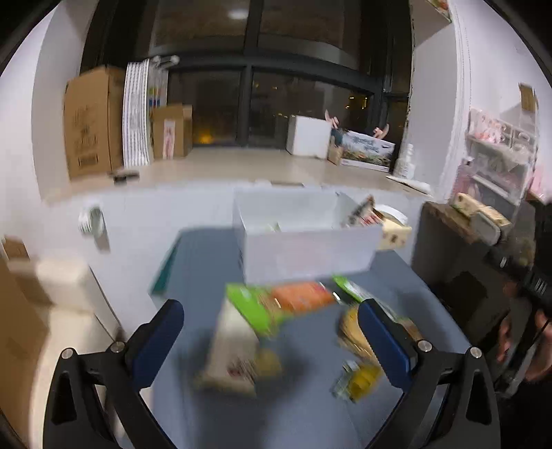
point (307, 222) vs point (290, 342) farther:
point (307, 222)
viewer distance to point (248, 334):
26 centimetres
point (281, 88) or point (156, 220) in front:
point (156, 220)
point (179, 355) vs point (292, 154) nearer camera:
point (179, 355)
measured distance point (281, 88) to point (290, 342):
105 centimetres
